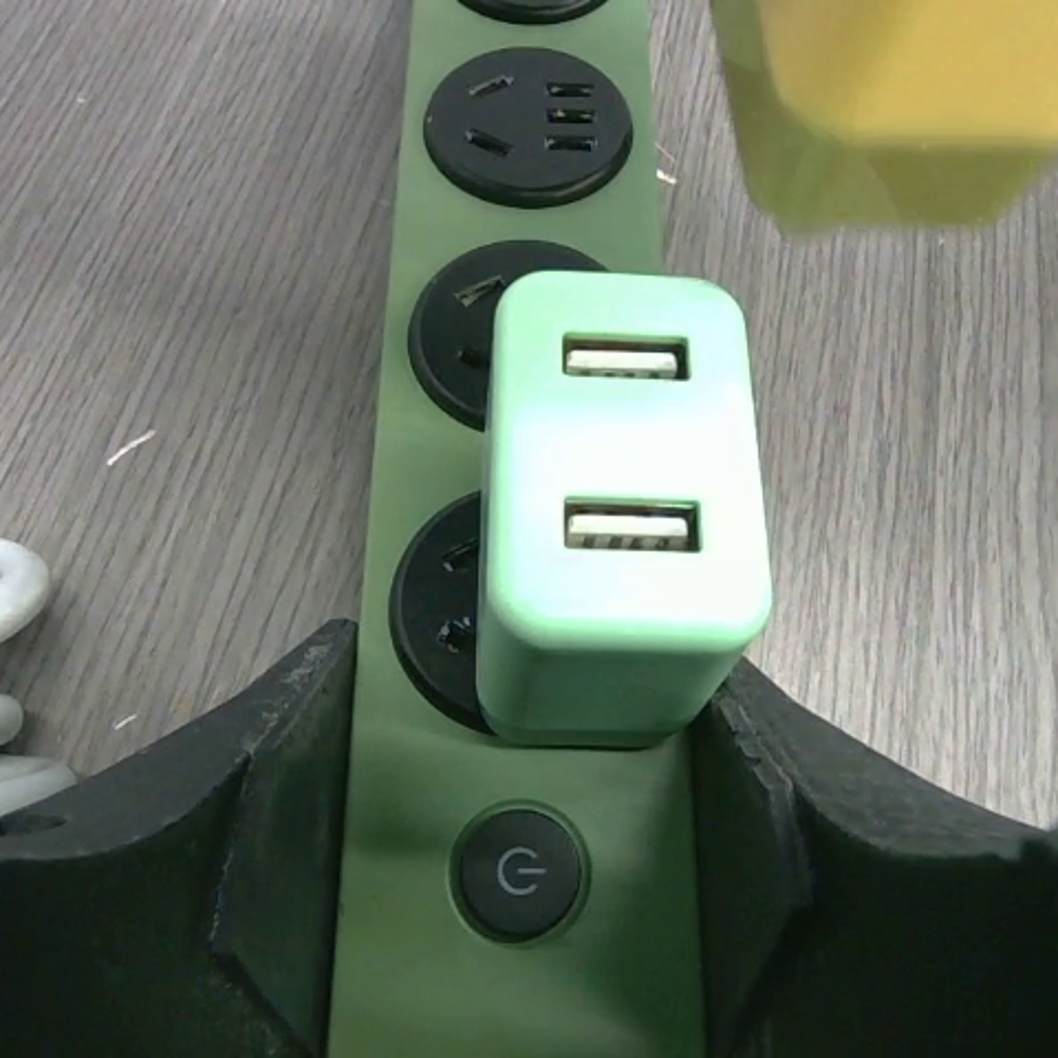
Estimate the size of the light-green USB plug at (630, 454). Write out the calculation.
Physical span ≈ 5.3 cm
Edges: (618, 745), (638, 276)
Apparent span = √((638 - 618)² + (745 - 276)²) = 469 px
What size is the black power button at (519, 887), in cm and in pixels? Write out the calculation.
Physical span ≈ 1.5 cm
Edges: (519, 810), (519, 940)
Apparent span = 940 - 810 = 130 px
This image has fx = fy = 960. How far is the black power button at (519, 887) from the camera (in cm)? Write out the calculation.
Distance from the camera = focal length × physical span / apparent span = 960 × 1.5 / 130 = 11.1 cm
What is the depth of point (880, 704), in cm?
16.6
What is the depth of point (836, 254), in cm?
20.6
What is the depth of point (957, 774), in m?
0.163
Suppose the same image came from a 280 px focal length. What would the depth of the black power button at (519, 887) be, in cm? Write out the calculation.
Distance from the camera = focal length × physical span / apparent span = 280 × 1.5 / 130 = 3.2 cm
